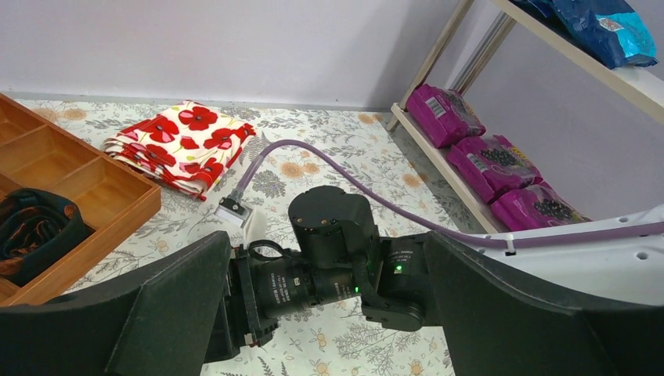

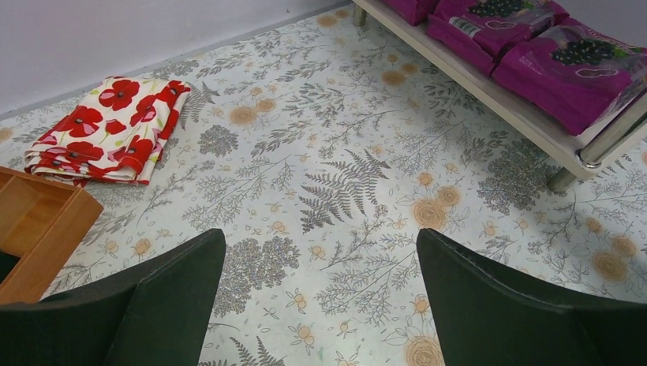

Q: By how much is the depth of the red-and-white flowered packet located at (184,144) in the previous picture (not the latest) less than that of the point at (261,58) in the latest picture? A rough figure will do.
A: 3 in
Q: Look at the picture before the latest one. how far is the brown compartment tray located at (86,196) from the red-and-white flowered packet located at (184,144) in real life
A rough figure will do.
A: 6 in
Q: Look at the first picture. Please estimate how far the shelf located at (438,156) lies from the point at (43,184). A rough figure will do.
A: 26 in
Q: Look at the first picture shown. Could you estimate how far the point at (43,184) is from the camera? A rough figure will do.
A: 17 in
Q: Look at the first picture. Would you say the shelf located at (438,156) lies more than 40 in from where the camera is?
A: no
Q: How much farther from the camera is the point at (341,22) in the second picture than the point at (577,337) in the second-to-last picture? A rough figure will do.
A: 24 in
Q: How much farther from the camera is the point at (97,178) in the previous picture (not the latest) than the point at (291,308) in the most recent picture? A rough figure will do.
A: 3 in
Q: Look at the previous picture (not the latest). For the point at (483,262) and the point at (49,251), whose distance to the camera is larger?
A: the point at (49,251)
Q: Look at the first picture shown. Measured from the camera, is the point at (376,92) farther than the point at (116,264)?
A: yes
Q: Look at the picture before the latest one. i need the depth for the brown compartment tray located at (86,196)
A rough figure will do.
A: 17 in
